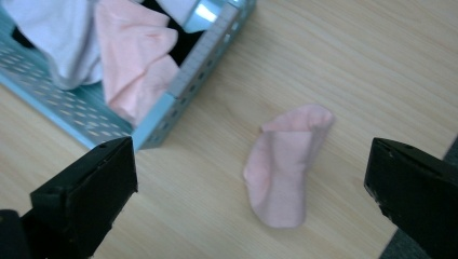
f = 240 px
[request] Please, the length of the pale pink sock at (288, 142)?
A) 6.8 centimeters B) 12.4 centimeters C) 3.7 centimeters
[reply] B
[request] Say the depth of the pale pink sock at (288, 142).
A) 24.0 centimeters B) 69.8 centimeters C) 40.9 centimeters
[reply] A
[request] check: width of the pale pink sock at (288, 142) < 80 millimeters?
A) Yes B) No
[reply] A
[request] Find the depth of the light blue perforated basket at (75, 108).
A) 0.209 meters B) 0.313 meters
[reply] A
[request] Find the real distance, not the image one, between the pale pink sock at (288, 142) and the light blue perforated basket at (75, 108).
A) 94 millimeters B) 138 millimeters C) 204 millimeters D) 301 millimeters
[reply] C
